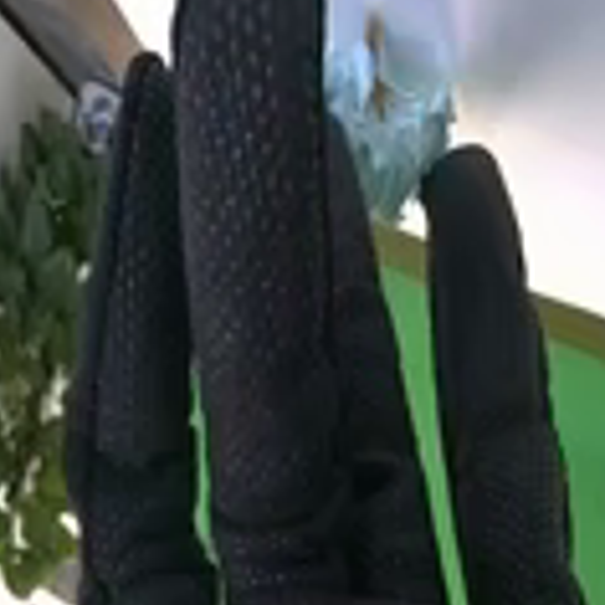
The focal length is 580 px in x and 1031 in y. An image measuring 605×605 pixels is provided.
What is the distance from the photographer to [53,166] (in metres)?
2.833

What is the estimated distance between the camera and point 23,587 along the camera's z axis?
2.834 m

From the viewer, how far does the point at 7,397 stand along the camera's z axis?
275.3 centimetres

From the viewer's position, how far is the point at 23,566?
283.9 centimetres

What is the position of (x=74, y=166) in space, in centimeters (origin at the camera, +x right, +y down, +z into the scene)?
(-106.1, -35.4, 286.1)

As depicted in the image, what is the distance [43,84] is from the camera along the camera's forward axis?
2919 millimetres

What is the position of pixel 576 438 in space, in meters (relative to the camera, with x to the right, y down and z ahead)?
(0.525, 0.145, 1.053)

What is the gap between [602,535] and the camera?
3.341ft

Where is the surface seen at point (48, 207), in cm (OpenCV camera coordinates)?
(-115.3, -24.0, 279.8)

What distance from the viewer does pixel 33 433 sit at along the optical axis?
9.284ft

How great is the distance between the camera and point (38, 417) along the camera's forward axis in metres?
2.850

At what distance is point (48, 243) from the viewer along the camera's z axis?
2.755 metres
